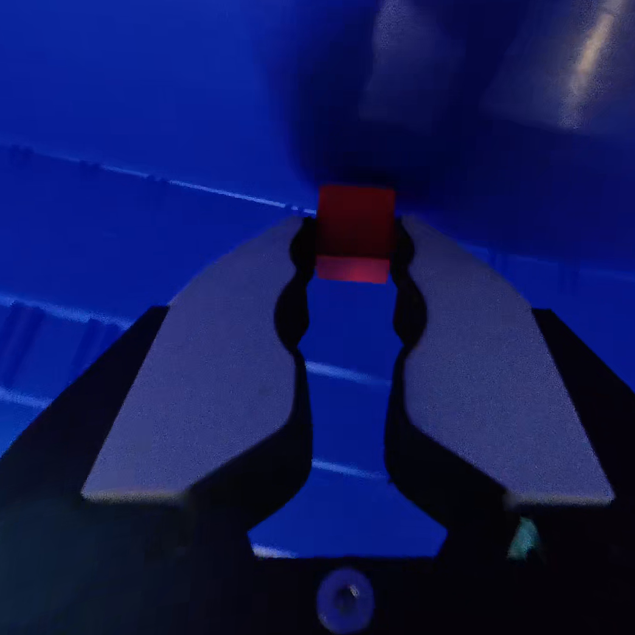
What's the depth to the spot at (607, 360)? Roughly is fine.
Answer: Depth: 15 centimeters.
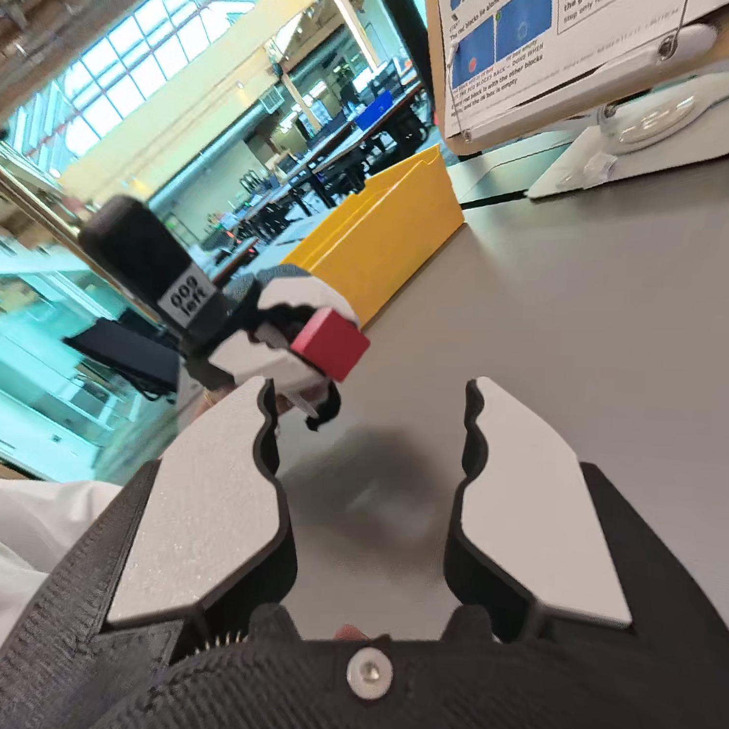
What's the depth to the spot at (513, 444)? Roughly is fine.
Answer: Depth: 9 centimeters.
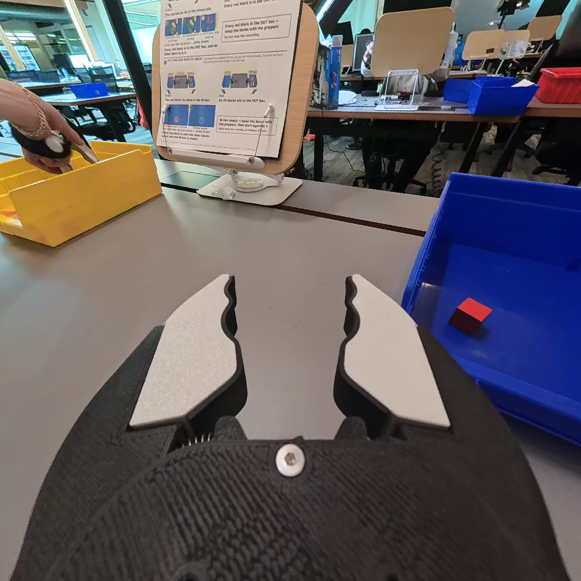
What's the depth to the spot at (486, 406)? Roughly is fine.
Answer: Depth: 6 centimeters.
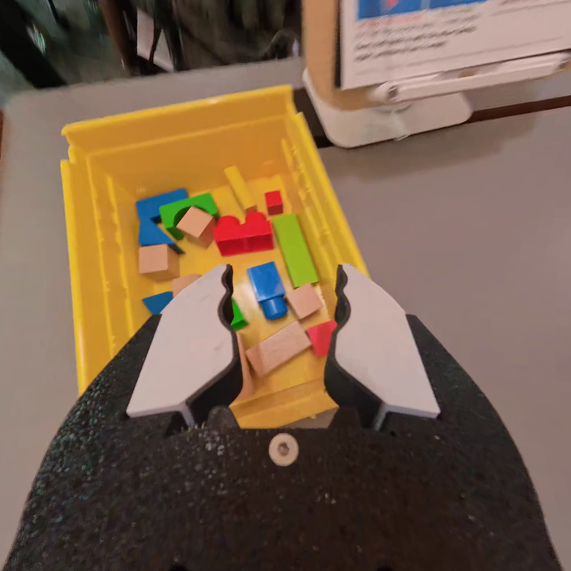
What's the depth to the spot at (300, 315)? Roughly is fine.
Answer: Depth: 24 centimeters.
